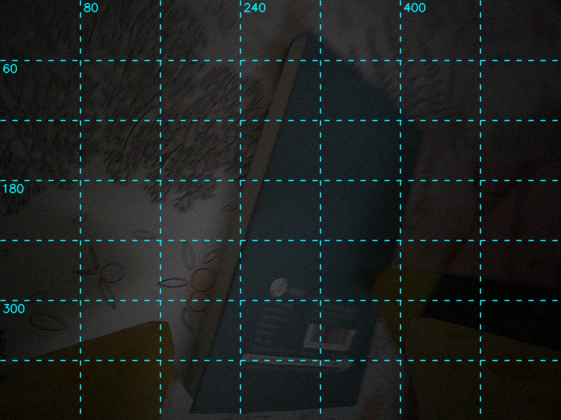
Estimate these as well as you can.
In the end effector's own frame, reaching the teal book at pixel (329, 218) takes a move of 17 millimetres right, 6 millimetres up and 59 millimetres forward.
